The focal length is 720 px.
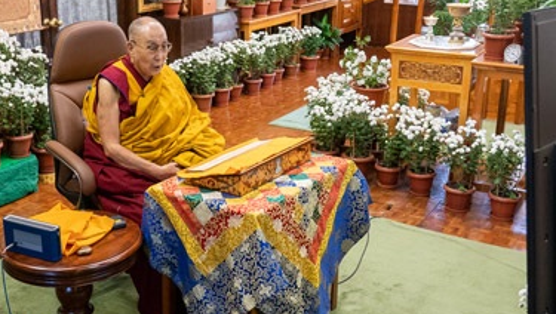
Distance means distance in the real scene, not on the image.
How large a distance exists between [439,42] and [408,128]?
886mm

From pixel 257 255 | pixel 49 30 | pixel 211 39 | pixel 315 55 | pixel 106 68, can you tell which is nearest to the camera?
pixel 257 255

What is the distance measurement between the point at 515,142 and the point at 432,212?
65 centimetres

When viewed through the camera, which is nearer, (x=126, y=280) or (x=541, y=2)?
(x=126, y=280)

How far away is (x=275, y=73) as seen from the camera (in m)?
7.79

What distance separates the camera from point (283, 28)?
26.5 ft

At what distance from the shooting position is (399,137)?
487 cm

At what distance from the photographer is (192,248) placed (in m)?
2.73

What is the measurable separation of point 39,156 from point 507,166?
3.07 m

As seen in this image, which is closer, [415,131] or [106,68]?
[106,68]

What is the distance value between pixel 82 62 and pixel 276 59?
4338 mm

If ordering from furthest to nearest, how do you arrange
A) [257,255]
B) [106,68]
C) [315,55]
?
[315,55], [106,68], [257,255]

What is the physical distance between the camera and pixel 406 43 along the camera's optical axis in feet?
17.5

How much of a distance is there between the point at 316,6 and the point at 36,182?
5.07m

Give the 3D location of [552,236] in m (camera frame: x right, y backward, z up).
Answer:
(0.34, -0.93, -0.10)

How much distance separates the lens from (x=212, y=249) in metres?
2.70

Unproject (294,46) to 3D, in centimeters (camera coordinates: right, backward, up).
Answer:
(18, -809, 124)

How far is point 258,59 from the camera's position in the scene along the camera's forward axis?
725 cm

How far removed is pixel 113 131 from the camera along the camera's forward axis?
3.27m

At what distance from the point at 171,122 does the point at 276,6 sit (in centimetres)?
498

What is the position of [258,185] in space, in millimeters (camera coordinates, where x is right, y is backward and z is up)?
(-78, -2813, -112)

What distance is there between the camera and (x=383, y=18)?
34.3ft
